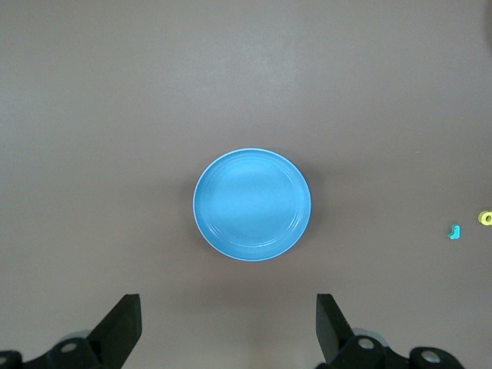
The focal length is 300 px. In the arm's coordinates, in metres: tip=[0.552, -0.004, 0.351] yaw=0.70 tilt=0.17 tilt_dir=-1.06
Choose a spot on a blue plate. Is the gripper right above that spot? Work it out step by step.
Blue plate: at (252, 204)
Going straight down, the gripper lands at: (248, 170)
Gap right in the picture ~ 0.007 m
Gap up in the picture ~ -0.058 m
Picture right, in the arm's axes = (cos(yaw), sin(yaw)) = (cos(0.70), sin(0.70)) = (0.765, 0.644)
Picture up, in the arm's axes = (-sin(yaw), cos(yaw)) = (-0.644, 0.765)
Move = gap right * picture right + gap up * picture up = 0.007 * (0.765, 0.644) + (-0.058) * (-0.644, 0.765) = (0.043, -0.040) m
New position = tip + move = (0.552, -0.004) + (0.043, -0.040) = (0.595, -0.044) m
Distance to move = sqrt(0.043**2 + (-0.040)**2) = 0.059 m
Lined up (within 0.02 m)? 0.059 >= 0.02, so no
